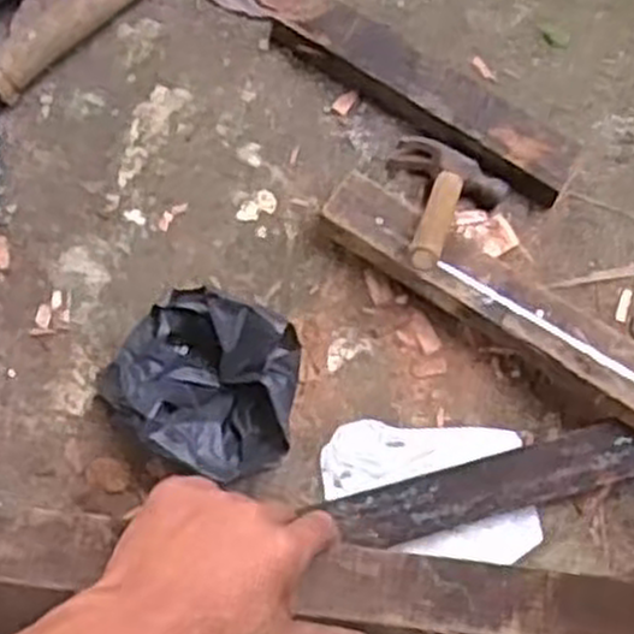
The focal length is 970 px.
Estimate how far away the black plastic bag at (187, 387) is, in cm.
93.2
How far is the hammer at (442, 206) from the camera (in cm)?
96.6
